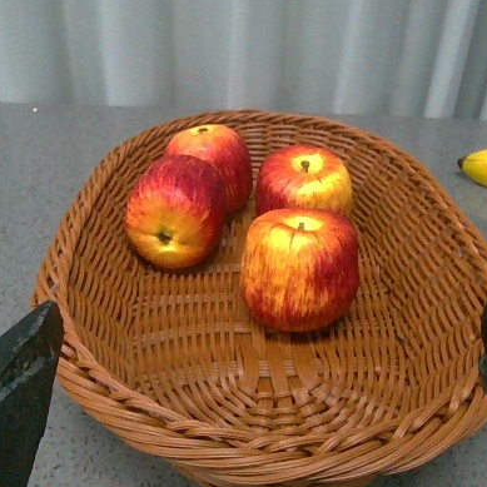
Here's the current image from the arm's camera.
To fit around the apple @ [301, 268], the fingers should spread 6 centimeters.
The apple @ [301, 268] sits 26 centimeters from the camera.
